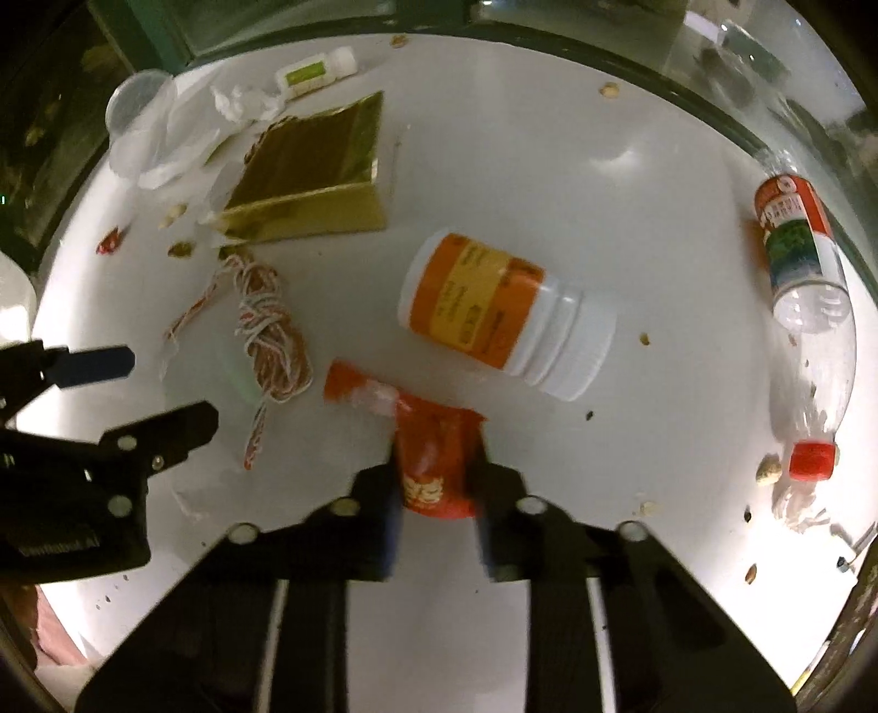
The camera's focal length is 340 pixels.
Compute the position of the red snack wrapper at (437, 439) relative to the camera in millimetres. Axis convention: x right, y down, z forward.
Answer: 1, 23, 99
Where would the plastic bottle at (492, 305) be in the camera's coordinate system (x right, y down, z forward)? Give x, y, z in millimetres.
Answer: 17, -17, 101
